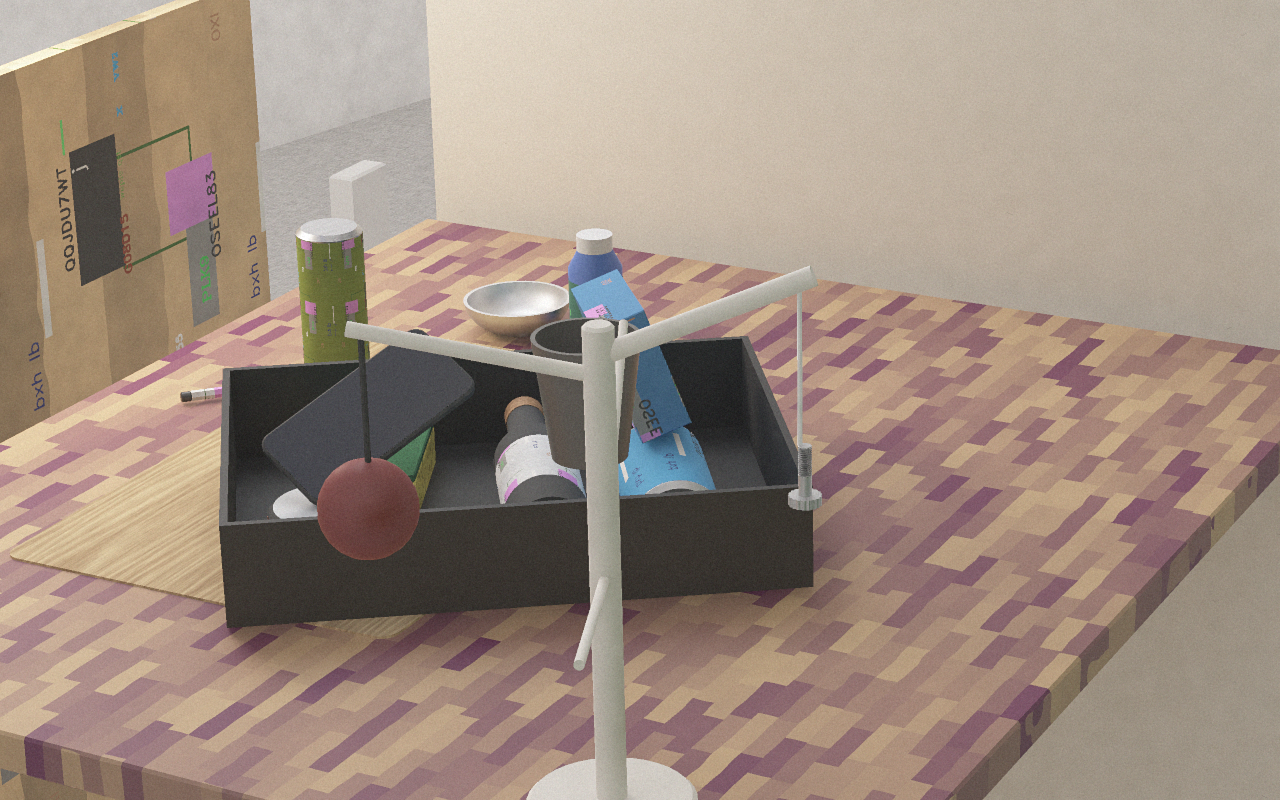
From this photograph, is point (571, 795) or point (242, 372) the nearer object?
point (571, 795)

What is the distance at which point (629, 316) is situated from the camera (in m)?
2.185

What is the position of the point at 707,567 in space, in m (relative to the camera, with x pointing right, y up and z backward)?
(0.046, -0.114, -2.136)

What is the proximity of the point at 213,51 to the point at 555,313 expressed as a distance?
1.719ft

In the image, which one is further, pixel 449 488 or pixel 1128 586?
pixel 449 488

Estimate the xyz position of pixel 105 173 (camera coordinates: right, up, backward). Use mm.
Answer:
(-481, 204, -2819)

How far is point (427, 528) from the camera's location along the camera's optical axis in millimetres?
2101

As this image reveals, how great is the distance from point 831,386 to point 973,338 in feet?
0.529

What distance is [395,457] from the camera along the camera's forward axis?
2281 mm

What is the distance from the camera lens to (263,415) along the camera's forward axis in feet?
7.784

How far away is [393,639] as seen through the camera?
2092 millimetres

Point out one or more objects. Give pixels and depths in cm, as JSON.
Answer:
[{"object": "bowl", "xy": [516, 306], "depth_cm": 267.8}, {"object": "can", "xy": [331, 288], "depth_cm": 247.6}]

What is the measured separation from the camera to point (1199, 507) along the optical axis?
226.6cm

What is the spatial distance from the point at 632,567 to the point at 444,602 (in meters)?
0.130

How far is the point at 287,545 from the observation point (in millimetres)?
2094

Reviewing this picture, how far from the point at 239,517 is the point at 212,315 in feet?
2.456

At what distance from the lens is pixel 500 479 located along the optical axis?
223.0 cm

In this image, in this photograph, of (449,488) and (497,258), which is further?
(497,258)
